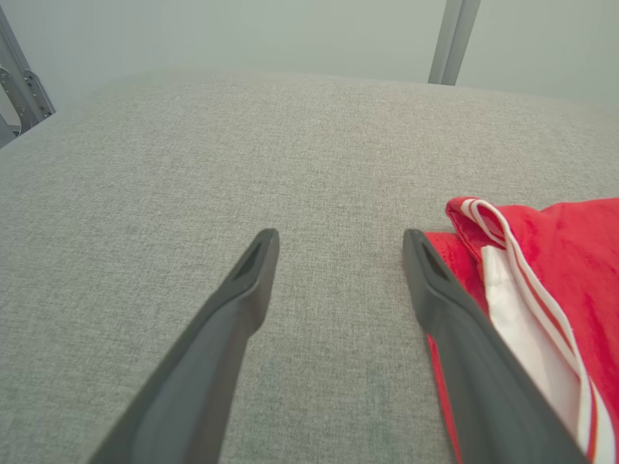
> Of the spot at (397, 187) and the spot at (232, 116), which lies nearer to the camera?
The spot at (397, 187)
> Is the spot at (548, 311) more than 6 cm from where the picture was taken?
Yep
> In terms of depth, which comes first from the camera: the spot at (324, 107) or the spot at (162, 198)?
The spot at (162, 198)
